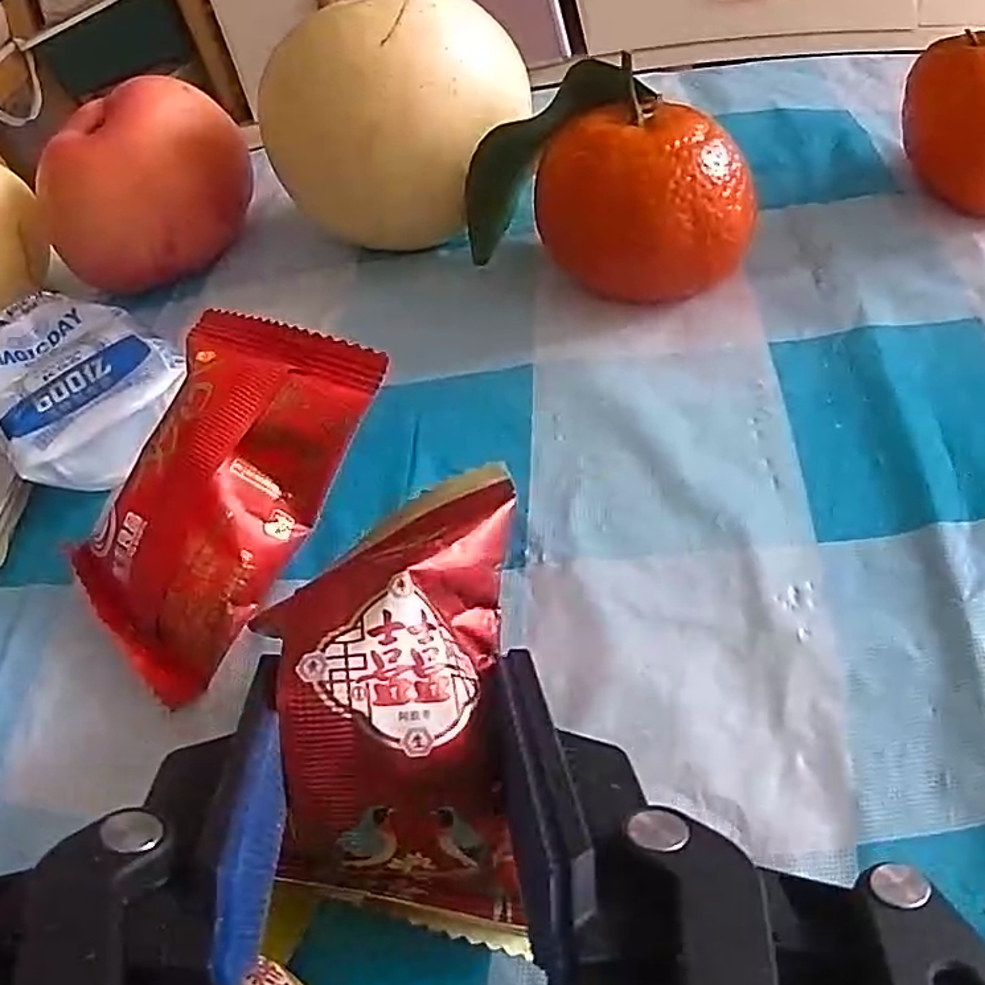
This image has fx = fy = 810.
Suppose the bright red packet at 237,495 doesn't move. Would the dark red snack packet at 409,682 have to travel farther from the camera or closer to the camera to reach it? Farther.
So to get the dark red snack packet at 409,682 to the crumpled white pouch at 72,395, are we moving it closer to the camera or farther from the camera? Farther.
Which side of the dark red snack packet at 409,682 is the crumpled white pouch at 72,395 on in the image, left or right? Left.
Which way across the photo must the dark red snack packet at 409,682 be dragged so that it reaches the bright red packet at 237,495? Answer right or left. Left.
